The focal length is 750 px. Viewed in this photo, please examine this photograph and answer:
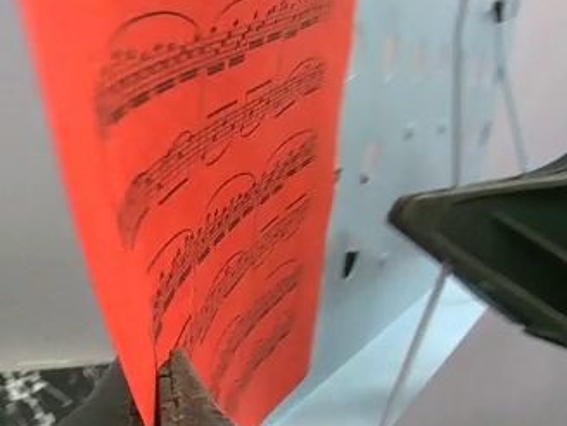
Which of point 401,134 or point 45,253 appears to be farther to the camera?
point 45,253

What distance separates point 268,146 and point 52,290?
779 millimetres

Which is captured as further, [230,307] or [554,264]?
[554,264]

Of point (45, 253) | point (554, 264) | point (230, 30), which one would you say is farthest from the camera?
point (45, 253)

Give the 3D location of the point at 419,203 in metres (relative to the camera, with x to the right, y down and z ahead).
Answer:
(0.051, -0.003, 0.301)

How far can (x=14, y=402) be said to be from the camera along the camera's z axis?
0.86 metres

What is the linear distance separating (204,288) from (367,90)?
0.18 metres

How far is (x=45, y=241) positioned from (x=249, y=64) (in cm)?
74.1

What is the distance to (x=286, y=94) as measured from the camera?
190mm

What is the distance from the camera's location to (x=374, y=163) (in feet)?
1.16

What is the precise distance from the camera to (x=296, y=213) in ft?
0.70

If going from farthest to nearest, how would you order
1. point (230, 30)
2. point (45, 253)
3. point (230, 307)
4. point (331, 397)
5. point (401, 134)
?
point (45, 253)
point (401, 134)
point (331, 397)
point (230, 307)
point (230, 30)

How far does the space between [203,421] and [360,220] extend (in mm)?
252

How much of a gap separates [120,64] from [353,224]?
0.759 feet

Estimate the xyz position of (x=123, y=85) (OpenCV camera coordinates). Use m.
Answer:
(-0.026, -0.021, 0.122)

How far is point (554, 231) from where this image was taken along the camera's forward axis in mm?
306

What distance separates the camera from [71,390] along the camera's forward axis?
0.94 meters

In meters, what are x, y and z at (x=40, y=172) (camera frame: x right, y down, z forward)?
(-0.266, -0.045, 0.797)

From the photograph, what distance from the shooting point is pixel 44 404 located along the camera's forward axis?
34.80 inches

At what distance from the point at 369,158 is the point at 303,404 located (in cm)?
11.3

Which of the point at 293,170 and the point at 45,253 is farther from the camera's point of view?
the point at 45,253

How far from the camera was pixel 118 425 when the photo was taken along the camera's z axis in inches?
3.79

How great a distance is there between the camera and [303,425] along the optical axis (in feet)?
0.99
